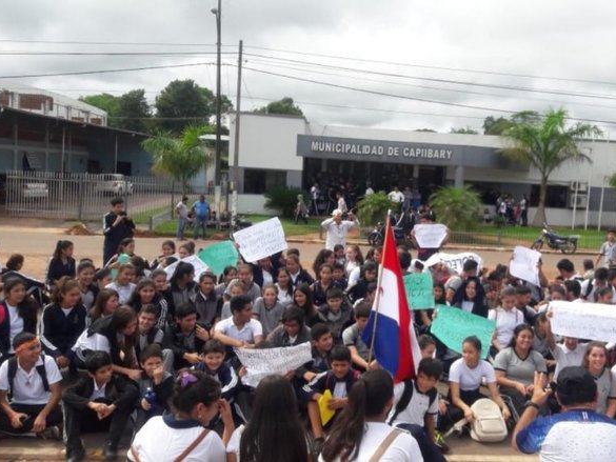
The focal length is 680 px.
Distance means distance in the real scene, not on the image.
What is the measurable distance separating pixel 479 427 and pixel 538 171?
28668 millimetres

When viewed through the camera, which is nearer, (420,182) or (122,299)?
(122,299)

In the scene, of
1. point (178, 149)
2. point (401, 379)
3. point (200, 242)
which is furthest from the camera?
point (178, 149)

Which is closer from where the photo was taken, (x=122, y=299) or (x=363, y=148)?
(x=122, y=299)

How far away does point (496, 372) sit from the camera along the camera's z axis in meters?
6.78

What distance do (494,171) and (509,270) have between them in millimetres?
24514

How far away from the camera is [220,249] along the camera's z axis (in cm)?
985

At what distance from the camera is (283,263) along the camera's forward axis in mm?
9540

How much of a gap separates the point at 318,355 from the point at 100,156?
41.8 meters

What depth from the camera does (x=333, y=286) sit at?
8.59m

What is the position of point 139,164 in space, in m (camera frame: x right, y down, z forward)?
(-11.90, -4.68, 47.98)

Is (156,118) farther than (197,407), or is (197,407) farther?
(156,118)

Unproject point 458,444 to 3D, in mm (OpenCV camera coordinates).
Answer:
(1375, 1952, 6194)

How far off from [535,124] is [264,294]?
1036 inches

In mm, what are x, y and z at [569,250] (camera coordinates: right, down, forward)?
(8817, 676, 22888)

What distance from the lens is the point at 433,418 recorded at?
5.31 m

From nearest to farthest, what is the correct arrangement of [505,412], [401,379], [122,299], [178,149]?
[401,379] → [505,412] → [122,299] → [178,149]

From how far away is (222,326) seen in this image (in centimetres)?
685

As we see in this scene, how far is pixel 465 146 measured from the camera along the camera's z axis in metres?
31.0

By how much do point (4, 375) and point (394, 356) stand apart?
128 inches

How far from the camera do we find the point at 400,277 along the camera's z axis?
4908 mm

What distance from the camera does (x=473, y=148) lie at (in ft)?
102

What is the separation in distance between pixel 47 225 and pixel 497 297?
64.1 feet
